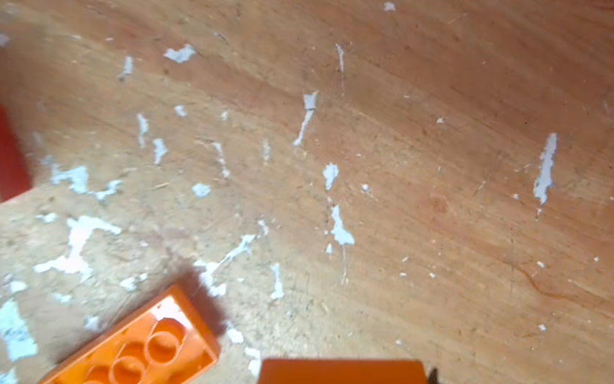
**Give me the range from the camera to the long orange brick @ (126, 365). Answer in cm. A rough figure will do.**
20

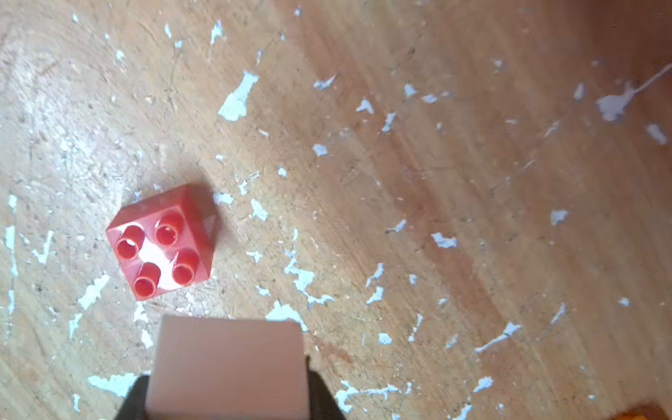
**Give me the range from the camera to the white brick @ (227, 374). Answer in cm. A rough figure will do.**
8

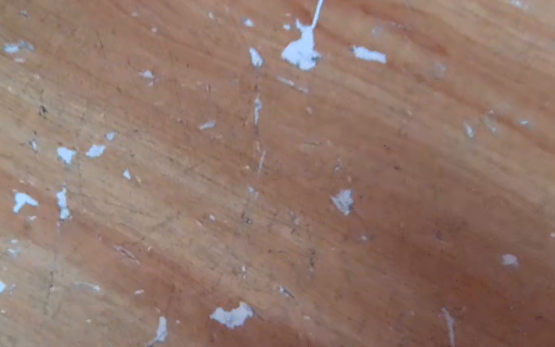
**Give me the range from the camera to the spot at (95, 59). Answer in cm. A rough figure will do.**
10

